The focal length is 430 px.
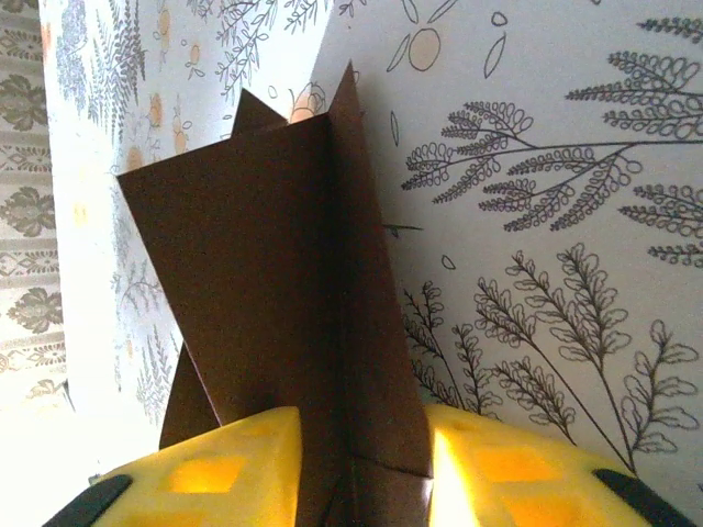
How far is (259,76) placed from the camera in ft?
0.492

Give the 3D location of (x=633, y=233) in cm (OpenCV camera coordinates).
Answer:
(4.6, -0.5, 7.0)

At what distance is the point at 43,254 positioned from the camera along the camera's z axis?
596mm

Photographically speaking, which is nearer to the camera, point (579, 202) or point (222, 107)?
point (579, 202)

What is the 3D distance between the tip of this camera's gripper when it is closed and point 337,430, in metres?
0.020

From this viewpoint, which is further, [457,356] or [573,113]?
[457,356]

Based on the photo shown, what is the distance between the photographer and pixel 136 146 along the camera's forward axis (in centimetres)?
26.2

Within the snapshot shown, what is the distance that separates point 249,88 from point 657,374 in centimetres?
14.8

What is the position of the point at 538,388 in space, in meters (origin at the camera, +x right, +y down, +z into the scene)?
(0.036, 0.025, 0.084)

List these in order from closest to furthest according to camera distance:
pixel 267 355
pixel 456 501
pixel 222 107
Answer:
pixel 456 501 < pixel 267 355 < pixel 222 107

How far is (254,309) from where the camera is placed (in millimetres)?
89

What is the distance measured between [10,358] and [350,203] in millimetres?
710

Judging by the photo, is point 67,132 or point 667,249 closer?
point 667,249

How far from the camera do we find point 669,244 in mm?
66

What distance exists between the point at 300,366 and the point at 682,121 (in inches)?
3.34

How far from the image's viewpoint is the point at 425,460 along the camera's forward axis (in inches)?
3.34

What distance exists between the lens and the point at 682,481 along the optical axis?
0.222 feet

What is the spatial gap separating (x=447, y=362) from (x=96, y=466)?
1.791 feet

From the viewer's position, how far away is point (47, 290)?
0.609 meters

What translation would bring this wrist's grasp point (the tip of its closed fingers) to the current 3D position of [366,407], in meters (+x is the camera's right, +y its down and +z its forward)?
(0.002, 0.000, 0.011)

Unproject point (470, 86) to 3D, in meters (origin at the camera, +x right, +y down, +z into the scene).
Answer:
(0.024, -0.037, 0.089)

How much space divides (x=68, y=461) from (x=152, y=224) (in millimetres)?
804

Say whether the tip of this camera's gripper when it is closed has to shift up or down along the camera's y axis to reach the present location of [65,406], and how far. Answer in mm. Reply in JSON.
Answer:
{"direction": "down", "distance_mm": 184}

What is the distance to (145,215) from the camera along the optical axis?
0.072 meters

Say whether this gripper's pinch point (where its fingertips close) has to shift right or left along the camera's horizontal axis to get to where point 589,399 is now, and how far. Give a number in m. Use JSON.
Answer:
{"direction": "right", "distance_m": 0.041}

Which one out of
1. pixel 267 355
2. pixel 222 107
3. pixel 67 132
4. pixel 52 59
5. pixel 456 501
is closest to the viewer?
pixel 456 501

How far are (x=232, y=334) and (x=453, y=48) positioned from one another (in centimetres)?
7.6
